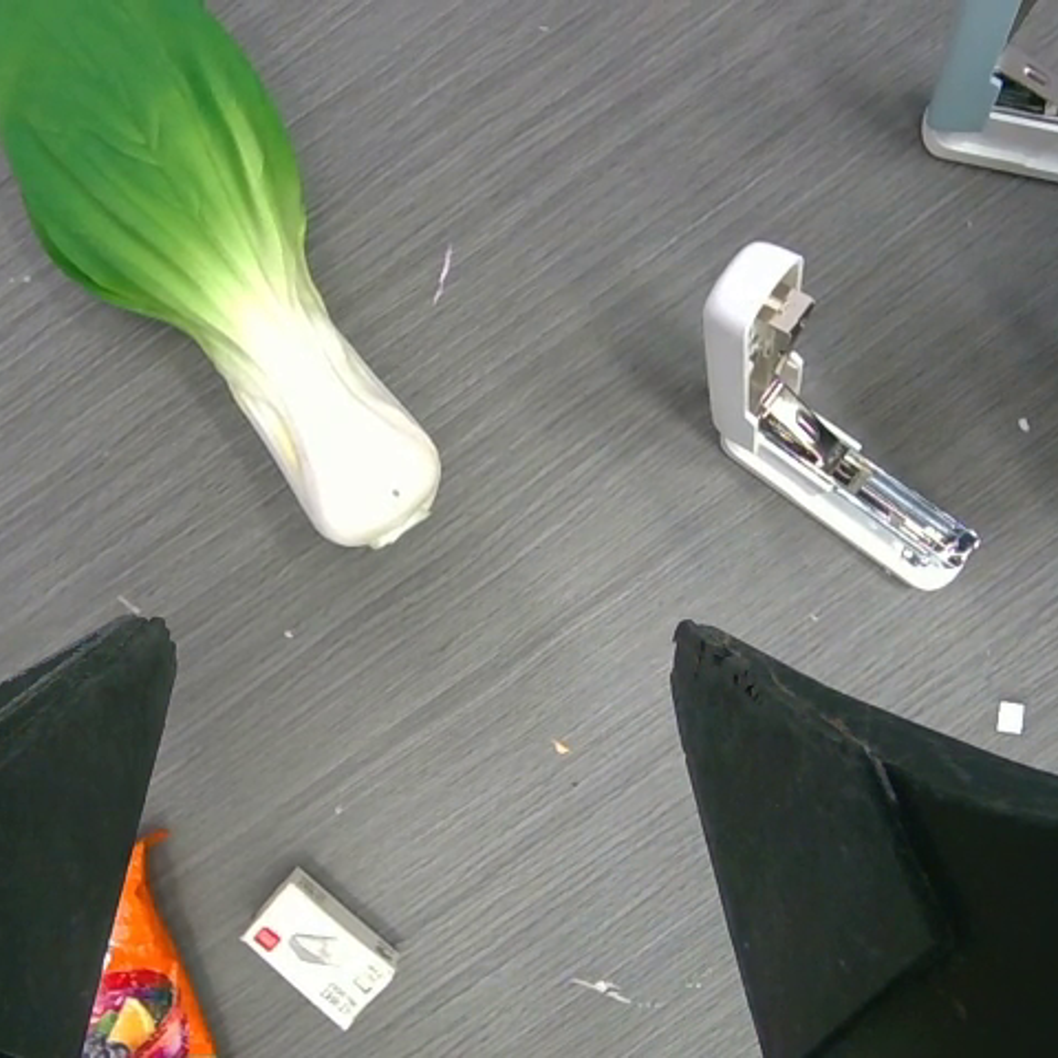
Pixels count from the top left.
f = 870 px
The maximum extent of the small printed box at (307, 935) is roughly 0.054 metres.
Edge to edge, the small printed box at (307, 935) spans 0.033 metres.
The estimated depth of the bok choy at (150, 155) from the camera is 0.295 metres.
